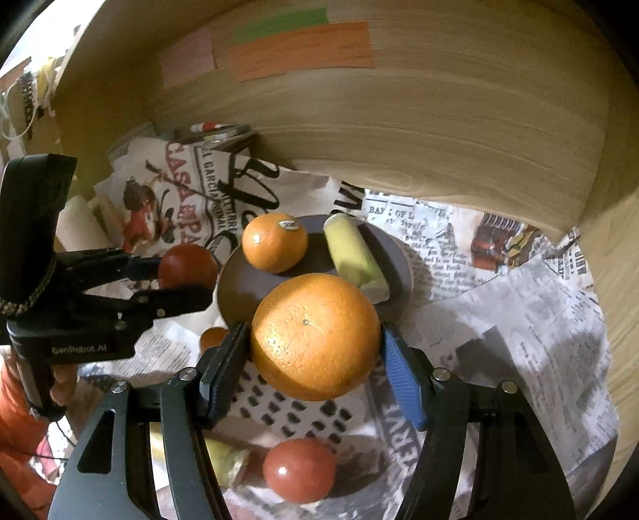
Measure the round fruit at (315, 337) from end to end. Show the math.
Real span ≈ 5.7 cm
Edges: (251, 337), (380, 337)
Span in the image = 380 - 251 = 129 px
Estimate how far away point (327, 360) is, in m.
0.091
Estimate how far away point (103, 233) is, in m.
0.328
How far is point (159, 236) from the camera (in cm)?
34.3
